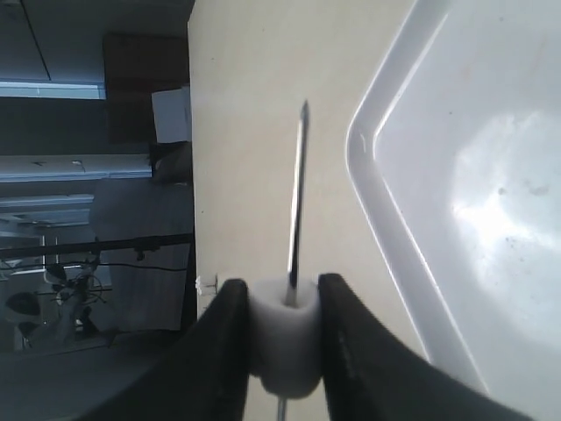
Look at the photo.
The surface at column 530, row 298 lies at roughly 16cm from the camera.
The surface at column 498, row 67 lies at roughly 17cm from the camera.
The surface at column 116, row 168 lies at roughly 334cm from the camera.
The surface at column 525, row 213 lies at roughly 16cm from the camera.
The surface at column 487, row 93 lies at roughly 17cm from the camera.
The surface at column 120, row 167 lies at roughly 334cm from the camera.
